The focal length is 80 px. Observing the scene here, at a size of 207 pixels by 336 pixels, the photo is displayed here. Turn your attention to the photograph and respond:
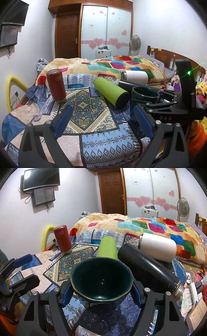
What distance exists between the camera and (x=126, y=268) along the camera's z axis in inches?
4.03

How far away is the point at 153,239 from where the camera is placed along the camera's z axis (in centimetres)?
21.0

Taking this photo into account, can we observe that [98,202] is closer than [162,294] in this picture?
No

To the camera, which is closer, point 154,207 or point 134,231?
point 134,231

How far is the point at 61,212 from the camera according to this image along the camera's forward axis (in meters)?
1.231

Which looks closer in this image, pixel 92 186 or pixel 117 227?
pixel 117 227

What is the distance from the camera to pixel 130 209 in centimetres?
170.0

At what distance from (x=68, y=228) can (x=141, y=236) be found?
1.587 metres

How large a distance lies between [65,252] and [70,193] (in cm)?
166.9

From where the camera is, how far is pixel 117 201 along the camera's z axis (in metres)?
2.146

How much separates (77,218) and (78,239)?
1.297m

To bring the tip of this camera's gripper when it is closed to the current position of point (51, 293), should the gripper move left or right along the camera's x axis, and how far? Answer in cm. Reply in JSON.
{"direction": "left", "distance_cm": 5.3}

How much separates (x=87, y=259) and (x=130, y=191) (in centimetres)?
211.9

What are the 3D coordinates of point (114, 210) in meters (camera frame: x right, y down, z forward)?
(0.453, -1.453, 2.397)

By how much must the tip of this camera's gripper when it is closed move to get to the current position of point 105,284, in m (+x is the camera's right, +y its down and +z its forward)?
(0.006, 0.018, 0.003)

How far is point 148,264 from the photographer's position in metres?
0.154

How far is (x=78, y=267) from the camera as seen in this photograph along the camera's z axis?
0.104m

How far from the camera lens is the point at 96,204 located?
2292 millimetres

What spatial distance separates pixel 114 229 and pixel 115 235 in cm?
4.6

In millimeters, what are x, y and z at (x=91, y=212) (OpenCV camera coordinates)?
(-293, -1242, 2147)

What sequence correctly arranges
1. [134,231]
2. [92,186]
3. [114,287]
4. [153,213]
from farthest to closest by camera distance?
[92,186], [153,213], [134,231], [114,287]

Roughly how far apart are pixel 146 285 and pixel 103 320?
121 mm

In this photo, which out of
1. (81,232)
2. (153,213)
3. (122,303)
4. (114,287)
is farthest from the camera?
(153,213)

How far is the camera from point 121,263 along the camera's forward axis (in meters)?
0.111

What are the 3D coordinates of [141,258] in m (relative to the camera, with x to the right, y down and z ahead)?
(0.094, 0.012, 0.171)

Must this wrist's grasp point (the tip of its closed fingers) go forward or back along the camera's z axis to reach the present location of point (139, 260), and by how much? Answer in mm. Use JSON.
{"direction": "forward", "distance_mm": 42}

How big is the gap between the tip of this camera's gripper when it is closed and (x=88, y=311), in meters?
0.090
